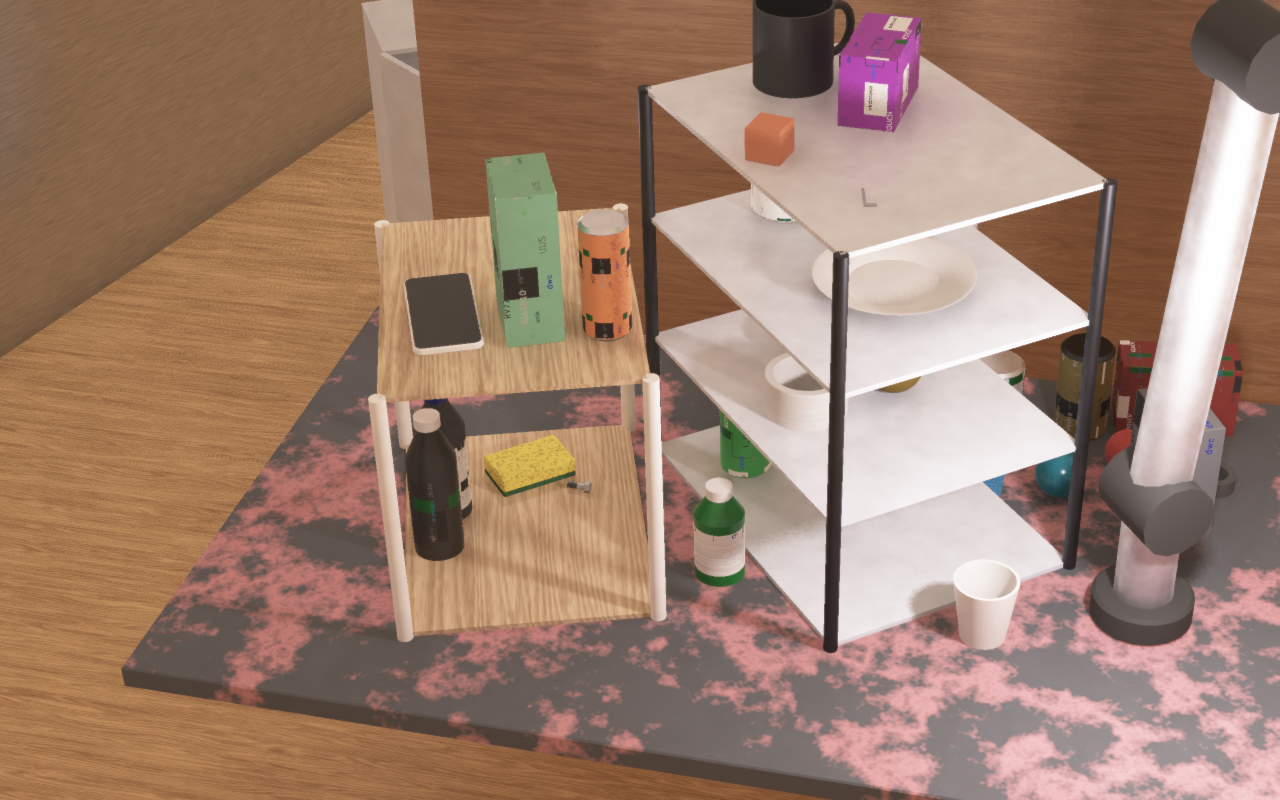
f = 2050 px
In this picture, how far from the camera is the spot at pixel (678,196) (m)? 2.96 m
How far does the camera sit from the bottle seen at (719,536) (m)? 2.29 m
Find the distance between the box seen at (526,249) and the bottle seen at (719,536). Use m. 0.41 m
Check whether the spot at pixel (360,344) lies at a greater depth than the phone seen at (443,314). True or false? true
